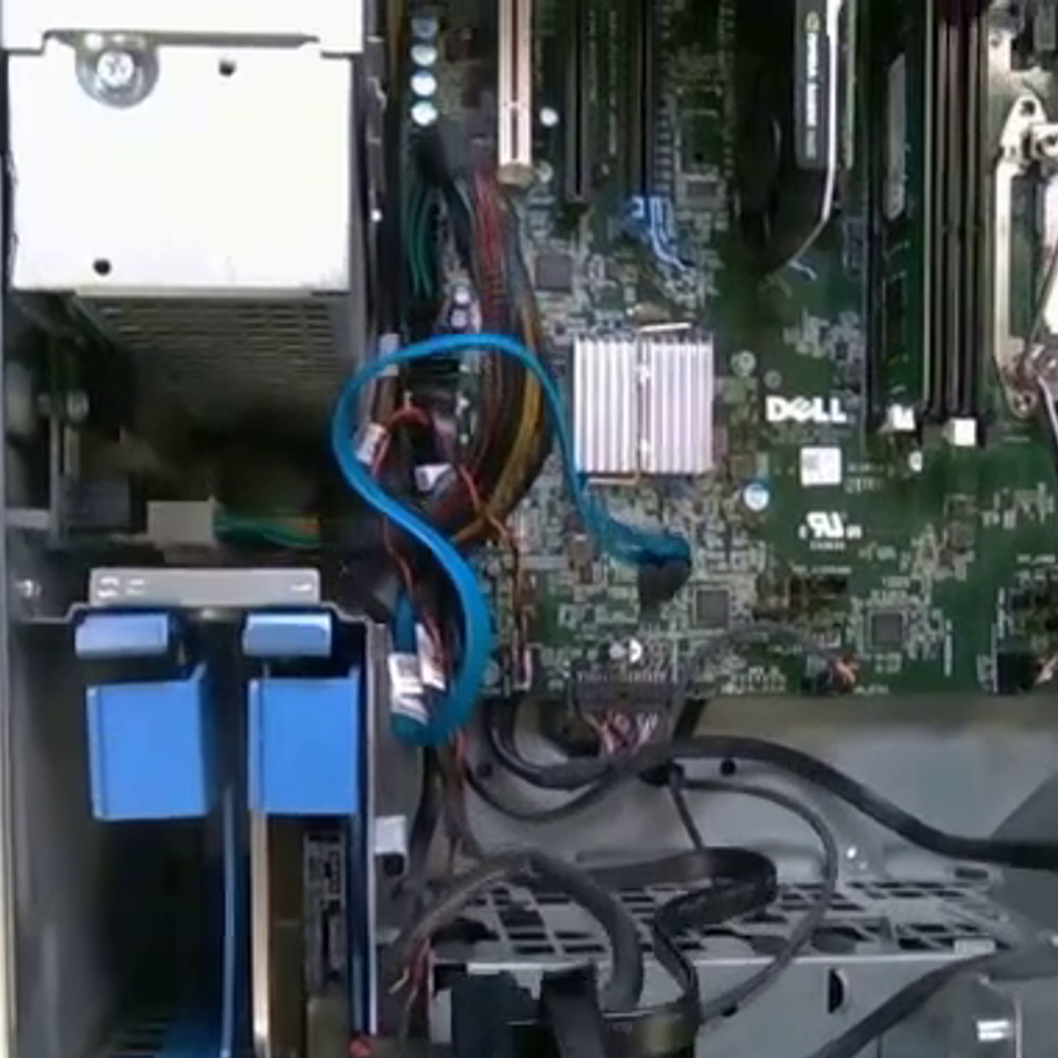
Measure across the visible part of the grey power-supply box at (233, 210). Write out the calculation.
Physical size ≈ 6.6 cm
Opposite edges: (9, 210), (371, 210)
Apparent size = 371 - 9 = 362 px
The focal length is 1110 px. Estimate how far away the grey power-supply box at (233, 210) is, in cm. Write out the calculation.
Distance = focal length · physical size / apparent size = 1110 · 6.6 / 362 = 20.2 cm
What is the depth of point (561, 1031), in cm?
12.8
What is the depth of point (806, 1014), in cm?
28.0
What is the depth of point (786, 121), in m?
0.288
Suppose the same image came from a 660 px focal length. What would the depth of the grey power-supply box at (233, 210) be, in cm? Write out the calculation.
Distance = focal length · physical size / apparent size = 660 · 6.6 / 362 = 12.0 cm
